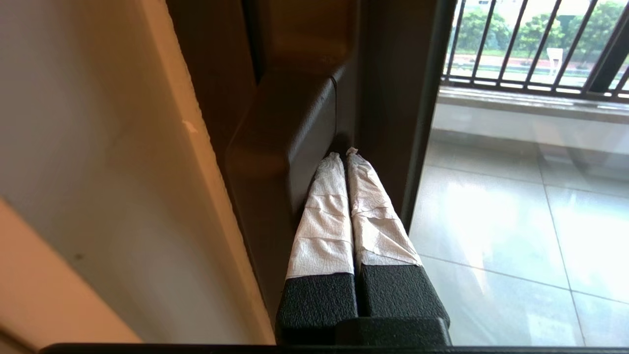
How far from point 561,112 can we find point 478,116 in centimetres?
41.1

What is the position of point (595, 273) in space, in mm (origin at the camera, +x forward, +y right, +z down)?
(1278, 1134, 371)

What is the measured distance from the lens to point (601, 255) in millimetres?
1339

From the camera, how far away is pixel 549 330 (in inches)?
43.59

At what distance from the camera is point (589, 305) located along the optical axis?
1180mm

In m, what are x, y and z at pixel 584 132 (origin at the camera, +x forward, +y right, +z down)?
(1.747, 1.491, -0.273)

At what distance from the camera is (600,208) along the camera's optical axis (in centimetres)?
152.9

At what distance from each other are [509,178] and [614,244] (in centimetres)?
51.6

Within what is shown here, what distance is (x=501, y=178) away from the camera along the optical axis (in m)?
1.72

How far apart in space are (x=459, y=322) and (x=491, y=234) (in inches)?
20.09

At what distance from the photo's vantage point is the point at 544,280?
4.123 feet

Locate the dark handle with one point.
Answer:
[289,148]

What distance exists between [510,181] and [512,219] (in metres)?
0.29

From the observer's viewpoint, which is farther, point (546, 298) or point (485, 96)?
point (485, 96)

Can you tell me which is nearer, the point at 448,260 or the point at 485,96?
the point at 448,260

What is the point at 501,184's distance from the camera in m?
1.69

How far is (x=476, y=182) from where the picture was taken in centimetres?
171.2
